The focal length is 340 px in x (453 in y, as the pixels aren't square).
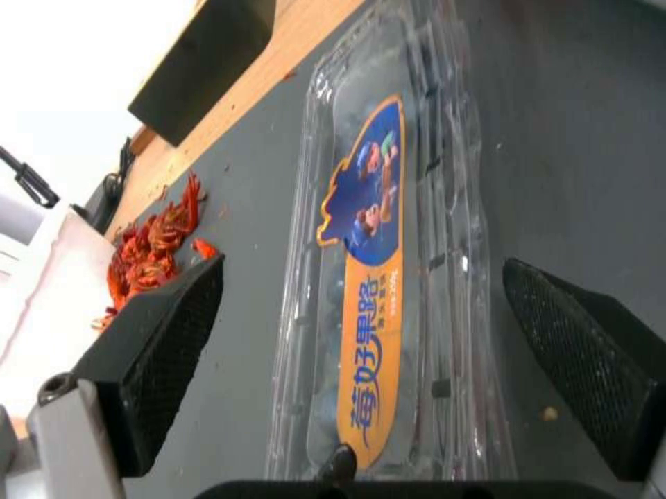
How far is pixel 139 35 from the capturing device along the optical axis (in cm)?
59.5

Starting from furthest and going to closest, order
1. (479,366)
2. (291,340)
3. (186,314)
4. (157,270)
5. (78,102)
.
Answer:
(78,102) > (157,270) > (291,340) > (479,366) > (186,314)

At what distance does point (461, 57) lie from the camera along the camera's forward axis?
20.5 cm

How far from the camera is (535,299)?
10.3 cm

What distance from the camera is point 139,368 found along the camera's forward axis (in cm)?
7.5

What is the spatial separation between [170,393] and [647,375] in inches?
4.29

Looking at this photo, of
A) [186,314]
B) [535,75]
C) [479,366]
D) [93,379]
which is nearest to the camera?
[93,379]

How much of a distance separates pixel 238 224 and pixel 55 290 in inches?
10.14

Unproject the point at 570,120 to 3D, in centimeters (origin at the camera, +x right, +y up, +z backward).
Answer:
(10.7, 4.5, -15.0)

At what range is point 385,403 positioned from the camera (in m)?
0.159

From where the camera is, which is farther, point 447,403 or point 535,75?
point 535,75

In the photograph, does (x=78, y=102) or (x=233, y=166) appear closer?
(x=233, y=166)

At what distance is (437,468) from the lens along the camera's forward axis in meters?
0.136

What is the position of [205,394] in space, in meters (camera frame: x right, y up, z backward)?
(-0.097, -0.079, -0.252)

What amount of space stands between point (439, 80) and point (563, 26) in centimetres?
6.5

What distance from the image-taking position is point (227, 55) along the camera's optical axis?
0.433 m

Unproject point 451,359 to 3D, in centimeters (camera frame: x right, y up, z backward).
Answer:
(5.2, -3.5, -14.8)

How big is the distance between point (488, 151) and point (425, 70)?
72mm

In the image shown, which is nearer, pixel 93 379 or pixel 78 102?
pixel 93 379

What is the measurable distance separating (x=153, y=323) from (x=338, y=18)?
31.4 centimetres

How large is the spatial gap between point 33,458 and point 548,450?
14.4cm

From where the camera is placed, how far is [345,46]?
294mm

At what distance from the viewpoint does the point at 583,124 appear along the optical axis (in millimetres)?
146
